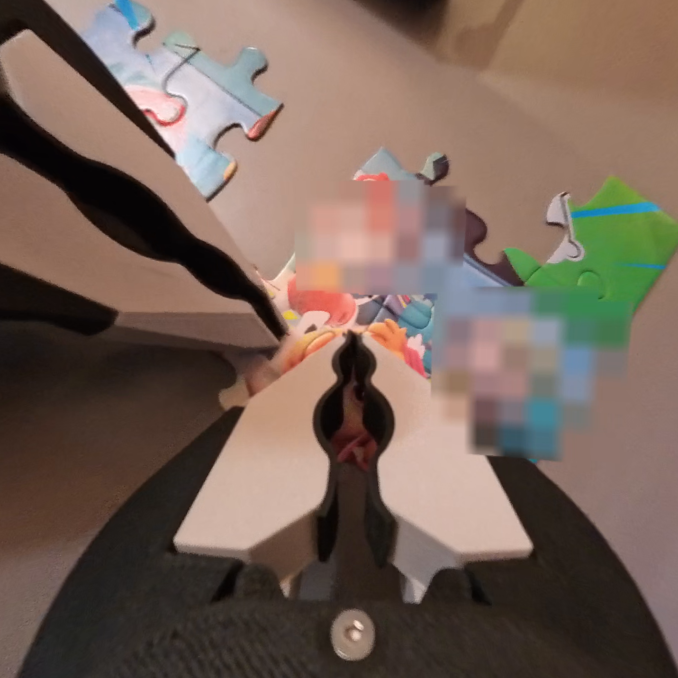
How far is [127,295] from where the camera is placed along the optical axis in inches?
3.88

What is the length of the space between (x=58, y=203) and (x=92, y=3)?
0.159 meters

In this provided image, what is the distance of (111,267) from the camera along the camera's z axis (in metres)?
0.098

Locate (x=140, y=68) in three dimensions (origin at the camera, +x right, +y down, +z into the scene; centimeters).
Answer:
(-8.7, -11.7, 18.3)

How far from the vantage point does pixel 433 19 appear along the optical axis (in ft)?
0.635

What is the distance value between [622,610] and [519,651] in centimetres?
2.0

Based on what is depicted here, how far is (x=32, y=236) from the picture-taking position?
0.087m

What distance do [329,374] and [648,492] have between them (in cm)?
14.4

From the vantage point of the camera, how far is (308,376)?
0.107 m

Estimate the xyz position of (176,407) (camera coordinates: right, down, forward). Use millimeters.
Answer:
(-64, 28, 151)

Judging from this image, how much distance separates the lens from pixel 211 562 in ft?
0.198

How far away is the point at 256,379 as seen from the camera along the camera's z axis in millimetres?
154

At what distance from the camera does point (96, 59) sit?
0.374 feet

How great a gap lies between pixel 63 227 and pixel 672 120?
25.2 centimetres

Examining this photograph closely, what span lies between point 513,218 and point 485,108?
5.5 cm

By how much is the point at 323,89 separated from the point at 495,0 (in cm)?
9.8

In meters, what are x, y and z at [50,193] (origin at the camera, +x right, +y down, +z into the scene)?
(-0.065, -0.032, 0.092)

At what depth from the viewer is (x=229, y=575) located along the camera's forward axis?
5.8 cm
